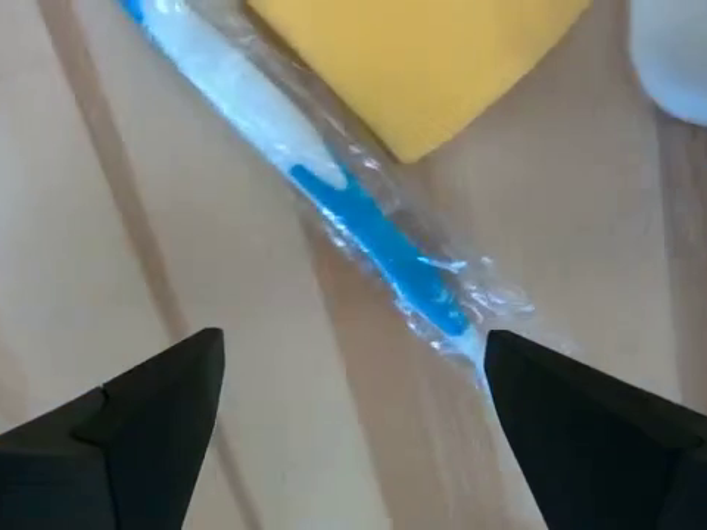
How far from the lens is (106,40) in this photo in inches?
4.07

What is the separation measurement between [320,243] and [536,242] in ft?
0.181

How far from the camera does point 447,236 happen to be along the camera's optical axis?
0.405ft

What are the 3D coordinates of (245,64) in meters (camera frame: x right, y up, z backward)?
(-0.024, 0.045, -0.105)

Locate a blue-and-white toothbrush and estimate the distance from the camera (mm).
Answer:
(358, 223), 114 mm

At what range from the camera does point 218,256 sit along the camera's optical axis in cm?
11.9

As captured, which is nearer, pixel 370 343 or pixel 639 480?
pixel 639 480

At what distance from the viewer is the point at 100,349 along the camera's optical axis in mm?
122

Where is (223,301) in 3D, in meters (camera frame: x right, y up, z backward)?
(-0.034, -0.009, -0.122)

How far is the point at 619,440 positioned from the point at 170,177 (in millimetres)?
103

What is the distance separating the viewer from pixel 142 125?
0.358 ft

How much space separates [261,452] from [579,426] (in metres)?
0.089

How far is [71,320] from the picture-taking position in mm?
120

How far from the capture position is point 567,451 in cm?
8.1

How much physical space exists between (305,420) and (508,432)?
5.8 centimetres

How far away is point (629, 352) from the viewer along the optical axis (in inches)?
5.41

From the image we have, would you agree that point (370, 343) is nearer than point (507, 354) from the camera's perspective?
No

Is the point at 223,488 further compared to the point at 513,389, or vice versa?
the point at 223,488
